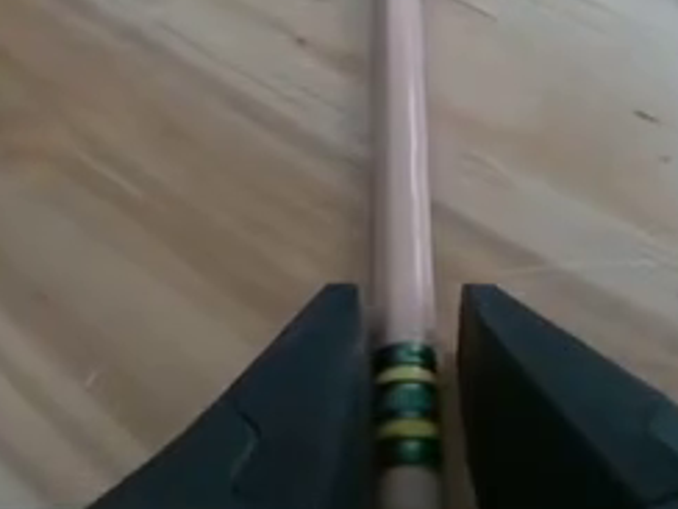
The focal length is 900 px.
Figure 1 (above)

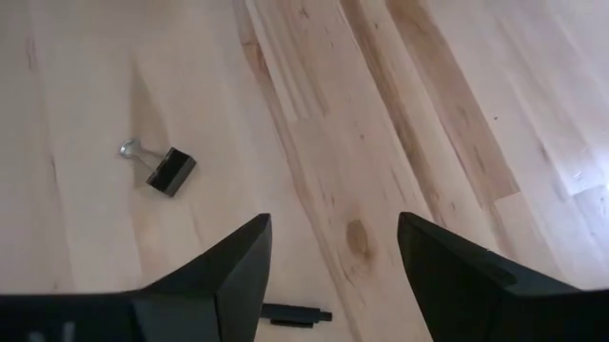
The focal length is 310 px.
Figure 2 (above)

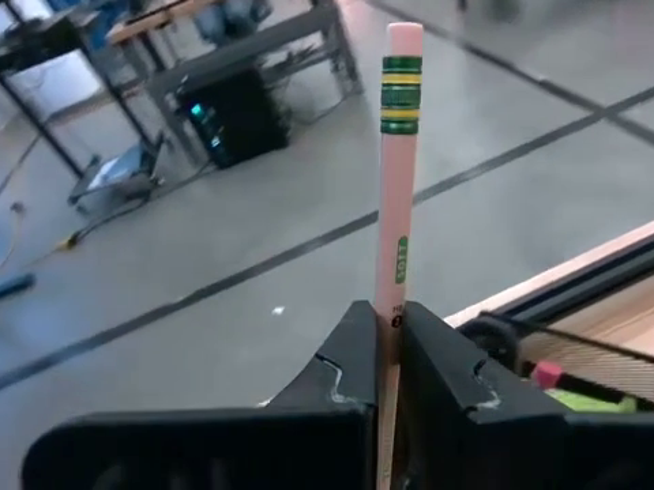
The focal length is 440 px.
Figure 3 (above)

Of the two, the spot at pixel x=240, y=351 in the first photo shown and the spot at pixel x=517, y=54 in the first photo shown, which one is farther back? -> The farther one is the spot at pixel x=517, y=54 in the first photo shown.
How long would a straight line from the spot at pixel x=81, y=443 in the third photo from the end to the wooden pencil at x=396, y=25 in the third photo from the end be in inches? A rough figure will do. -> roughly 3 inches
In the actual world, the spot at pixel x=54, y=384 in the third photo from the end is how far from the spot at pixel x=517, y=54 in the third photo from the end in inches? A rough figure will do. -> They're about 3 inches apart.
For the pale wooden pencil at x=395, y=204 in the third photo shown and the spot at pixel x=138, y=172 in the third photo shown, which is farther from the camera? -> The spot at pixel x=138, y=172 in the third photo shown lies farther out.
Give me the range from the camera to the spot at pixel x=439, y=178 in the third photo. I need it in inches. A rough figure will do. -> About 80 inches.
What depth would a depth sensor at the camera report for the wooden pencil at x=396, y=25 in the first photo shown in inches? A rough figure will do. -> 6 inches from the camera.
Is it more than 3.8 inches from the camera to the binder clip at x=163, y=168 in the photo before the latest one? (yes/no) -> yes
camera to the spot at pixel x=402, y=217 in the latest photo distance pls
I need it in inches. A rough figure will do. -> The spot at pixel x=402, y=217 in the latest photo sits about 4 inches away.
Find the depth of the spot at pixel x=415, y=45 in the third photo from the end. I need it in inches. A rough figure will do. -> The spot at pixel x=415, y=45 in the third photo from the end sits about 5 inches away.
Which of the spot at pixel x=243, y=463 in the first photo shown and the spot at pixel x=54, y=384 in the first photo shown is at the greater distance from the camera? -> The more distant is the spot at pixel x=54, y=384 in the first photo shown.
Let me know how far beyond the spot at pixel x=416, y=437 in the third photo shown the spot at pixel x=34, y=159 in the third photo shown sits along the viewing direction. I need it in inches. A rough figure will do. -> 155 inches.
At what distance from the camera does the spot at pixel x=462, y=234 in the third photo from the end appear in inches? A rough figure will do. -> 5 inches from the camera.
